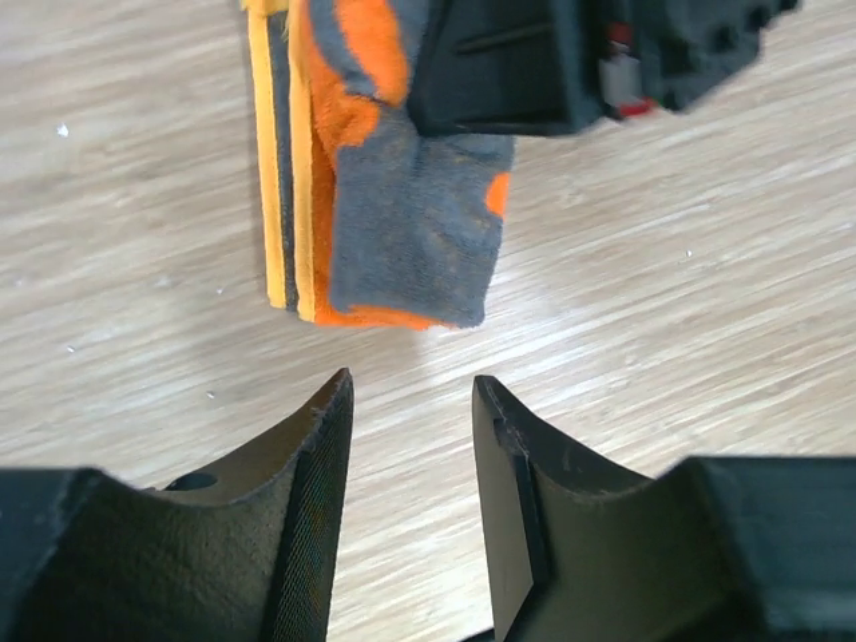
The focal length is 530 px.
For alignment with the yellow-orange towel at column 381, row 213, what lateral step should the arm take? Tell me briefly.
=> For the yellow-orange towel: 0.012 m to the left.
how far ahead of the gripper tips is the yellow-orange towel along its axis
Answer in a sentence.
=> That'd be 0.056 m.
